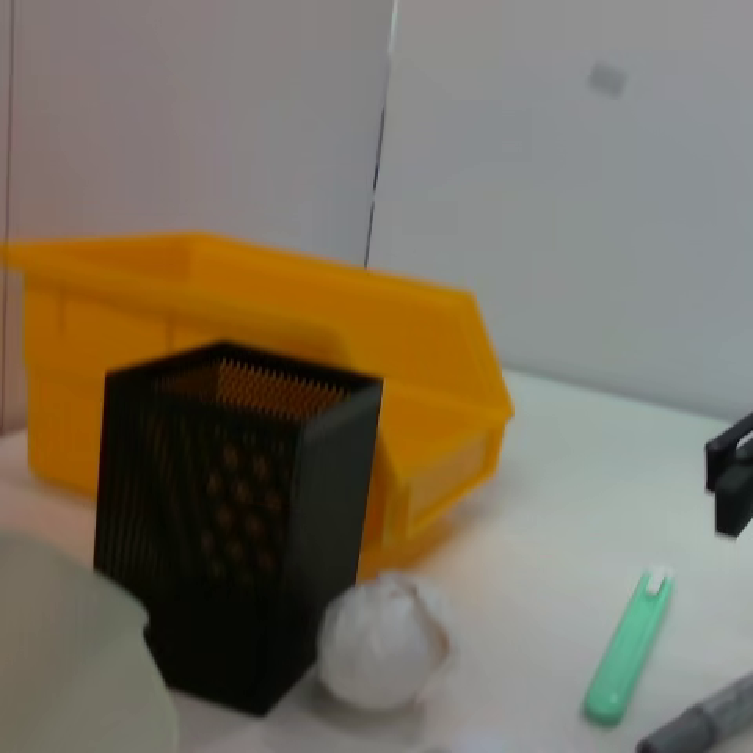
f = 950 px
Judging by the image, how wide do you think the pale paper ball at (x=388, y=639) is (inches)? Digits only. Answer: 1.8
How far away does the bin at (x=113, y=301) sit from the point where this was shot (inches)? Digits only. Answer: 16.9
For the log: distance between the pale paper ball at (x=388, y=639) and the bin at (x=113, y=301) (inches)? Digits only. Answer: 8.3
